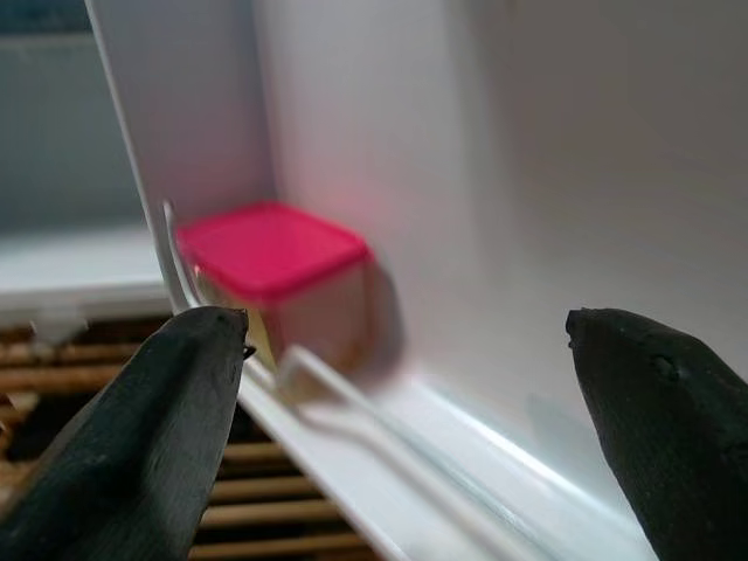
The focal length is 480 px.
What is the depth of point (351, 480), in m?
0.17
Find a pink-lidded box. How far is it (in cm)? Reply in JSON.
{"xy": [292, 285], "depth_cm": 19.5}
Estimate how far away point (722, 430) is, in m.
0.06
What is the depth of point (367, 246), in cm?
22.3
